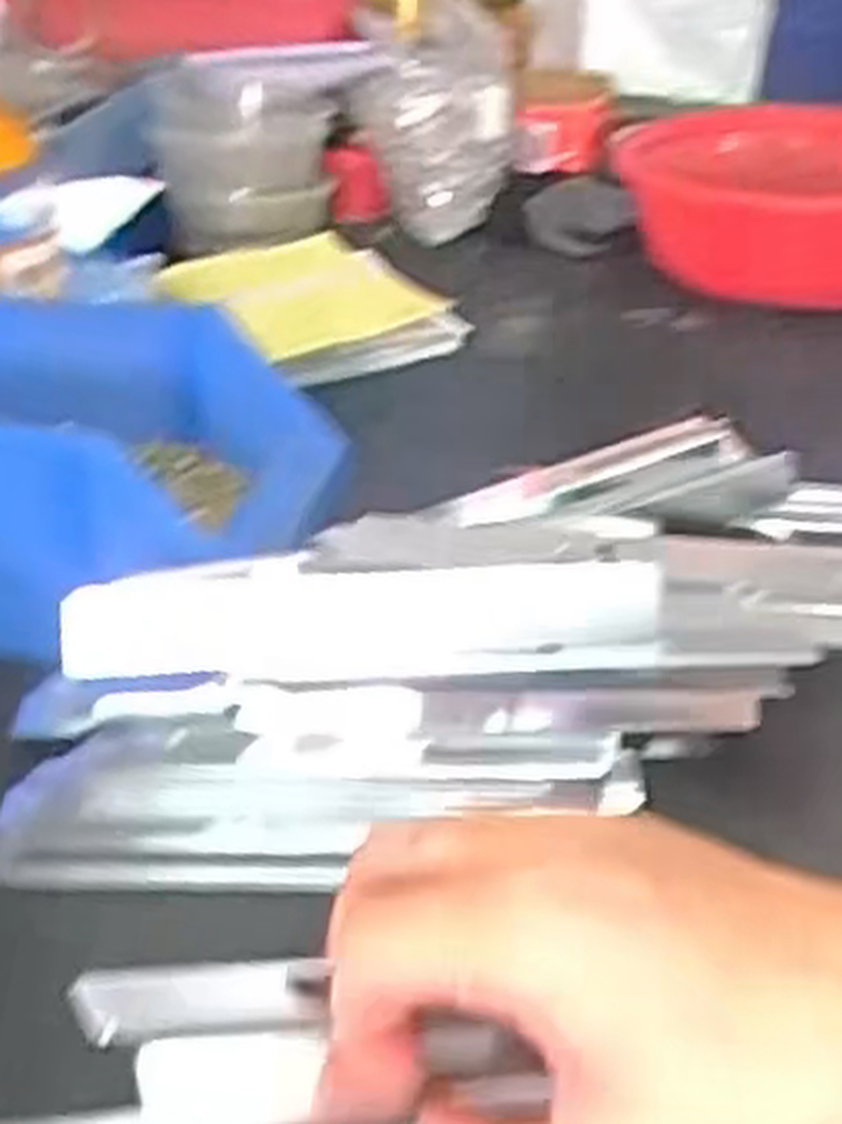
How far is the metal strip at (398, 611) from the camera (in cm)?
49.5
